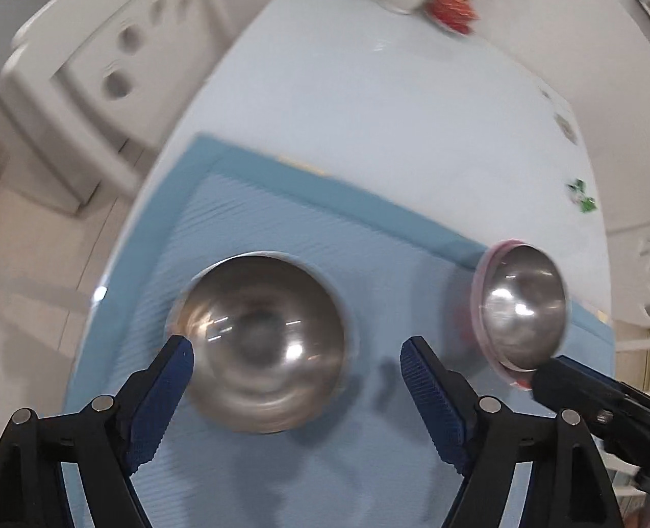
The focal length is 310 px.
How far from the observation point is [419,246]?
291 millimetres

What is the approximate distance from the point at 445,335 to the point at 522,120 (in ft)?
1.387

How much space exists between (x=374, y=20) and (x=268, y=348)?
526 mm

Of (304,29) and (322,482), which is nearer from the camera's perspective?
(322,482)

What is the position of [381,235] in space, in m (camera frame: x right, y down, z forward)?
(0.053, -0.026, 0.284)

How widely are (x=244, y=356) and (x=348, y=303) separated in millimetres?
100

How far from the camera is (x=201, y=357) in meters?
0.193

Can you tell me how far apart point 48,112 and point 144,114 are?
0.462 ft

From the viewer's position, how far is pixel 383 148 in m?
0.322

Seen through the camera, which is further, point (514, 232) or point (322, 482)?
point (514, 232)

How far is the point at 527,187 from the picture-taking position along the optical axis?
1.244 ft

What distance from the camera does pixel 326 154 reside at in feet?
0.993

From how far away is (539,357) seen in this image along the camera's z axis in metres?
0.224

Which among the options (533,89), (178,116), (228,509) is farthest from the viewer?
(533,89)

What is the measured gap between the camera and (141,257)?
0.228 m

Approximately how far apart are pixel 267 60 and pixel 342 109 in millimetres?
120

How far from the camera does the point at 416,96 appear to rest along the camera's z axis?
362 millimetres

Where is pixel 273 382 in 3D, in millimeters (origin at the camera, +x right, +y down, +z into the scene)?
(-34, 83, 204)

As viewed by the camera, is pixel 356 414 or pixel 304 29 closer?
pixel 356 414

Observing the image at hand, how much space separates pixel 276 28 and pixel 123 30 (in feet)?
0.729

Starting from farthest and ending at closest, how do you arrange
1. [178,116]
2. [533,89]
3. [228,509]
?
[533,89] → [178,116] → [228,509]

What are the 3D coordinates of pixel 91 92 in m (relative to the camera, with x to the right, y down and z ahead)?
(-0.219, -0.165, 0.199)

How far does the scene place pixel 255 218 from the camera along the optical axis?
0.855ft
